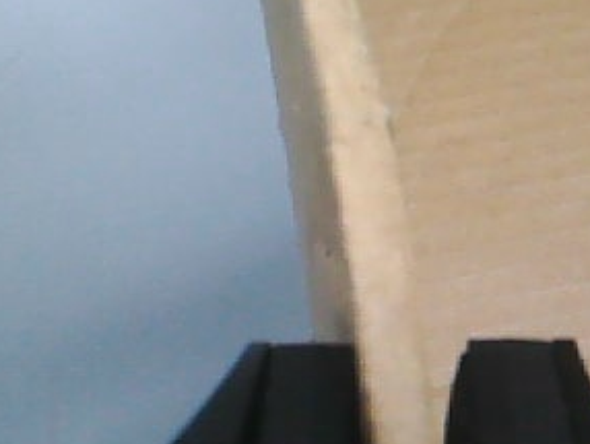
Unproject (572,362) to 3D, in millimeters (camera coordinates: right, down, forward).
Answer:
(27, 14, 100)

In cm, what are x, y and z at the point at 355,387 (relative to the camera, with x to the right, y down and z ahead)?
(0.6, 1.5, 9.5)

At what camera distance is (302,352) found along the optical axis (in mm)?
102

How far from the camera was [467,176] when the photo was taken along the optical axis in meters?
0.291

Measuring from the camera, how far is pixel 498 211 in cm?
28.8

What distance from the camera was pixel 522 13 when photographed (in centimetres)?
30.5

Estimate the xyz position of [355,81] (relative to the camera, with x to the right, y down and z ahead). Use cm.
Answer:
(0.6, -1.3, 9.7)

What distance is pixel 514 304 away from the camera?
28.0 cm

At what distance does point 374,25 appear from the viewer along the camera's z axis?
0.306 metres

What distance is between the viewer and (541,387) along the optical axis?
0.310 feet

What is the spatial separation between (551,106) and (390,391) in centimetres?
22.2

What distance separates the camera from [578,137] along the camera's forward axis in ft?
0.963

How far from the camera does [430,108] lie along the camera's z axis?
11.74 inches
